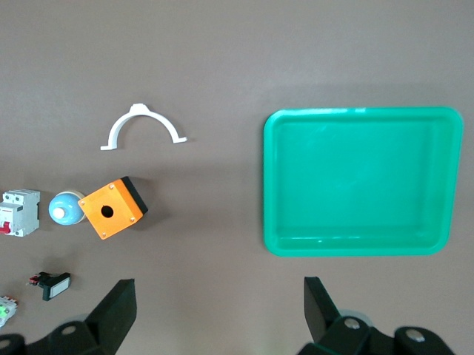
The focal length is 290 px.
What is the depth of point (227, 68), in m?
0.490
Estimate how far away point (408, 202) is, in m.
0.528
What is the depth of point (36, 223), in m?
0.539
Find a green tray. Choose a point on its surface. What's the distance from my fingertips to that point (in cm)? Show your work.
Where the fingertips would meet: at (219, 282), depth ≈ 16.4 cm
Green tray: at (359, 180), depth ≈ 52.2 cm
Ahead = object depth - fingertip depth = 52.2 - 16.4 = 35.8 cm
Right of the fingertips ≈ 23.1 cm
Down from the fingertips ≈ -5.6 cm
Total distance = sqrt(ahead^2 + right^2 + down^2) = sqrt(35.8^2 + 23.1^2 + (-5.6)^2) = 43.0 cm
